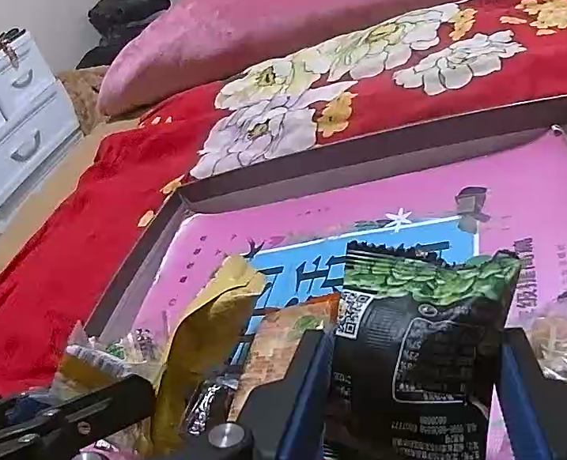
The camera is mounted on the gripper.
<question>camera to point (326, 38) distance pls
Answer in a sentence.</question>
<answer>The range from the camera to point (326, 38) is 58.0cm.</answer>
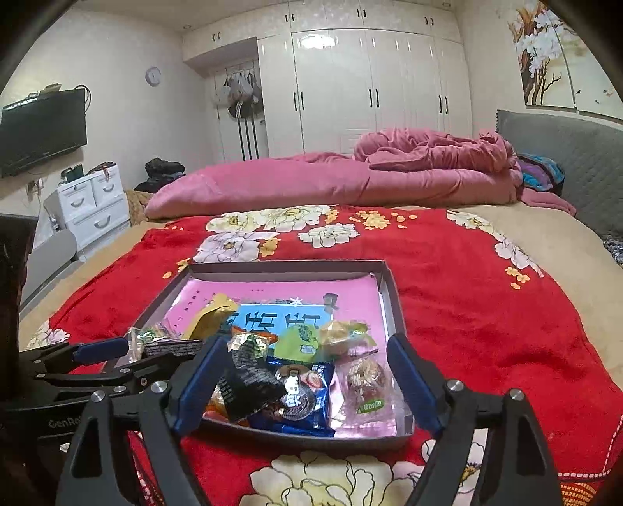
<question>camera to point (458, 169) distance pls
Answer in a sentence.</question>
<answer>The range from the camera to point (458, 169) is 62.9cm.</answer>
